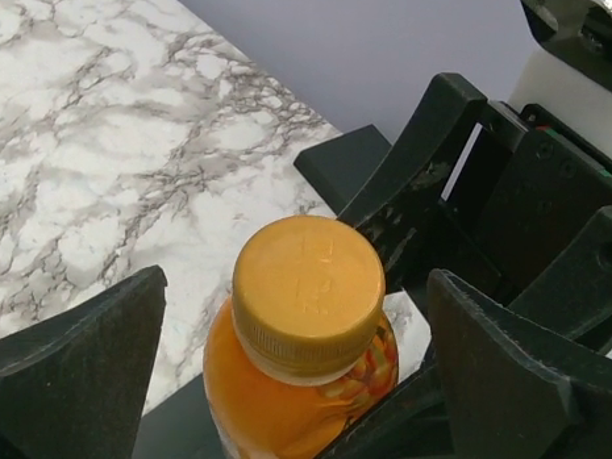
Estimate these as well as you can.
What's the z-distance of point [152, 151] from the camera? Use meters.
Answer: 0.565
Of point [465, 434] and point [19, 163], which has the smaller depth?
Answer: point [465, 434]
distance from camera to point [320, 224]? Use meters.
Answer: 0.142
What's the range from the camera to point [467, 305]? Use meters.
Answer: 0.112
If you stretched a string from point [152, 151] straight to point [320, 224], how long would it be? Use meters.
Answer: 0.464
